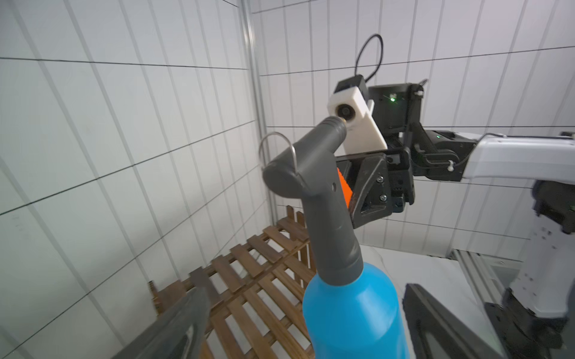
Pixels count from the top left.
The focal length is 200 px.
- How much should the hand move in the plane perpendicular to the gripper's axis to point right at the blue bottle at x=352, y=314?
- Roughly 45 mm to the right and 76 mm down.
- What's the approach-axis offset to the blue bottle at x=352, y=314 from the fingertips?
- 36 mm or so.
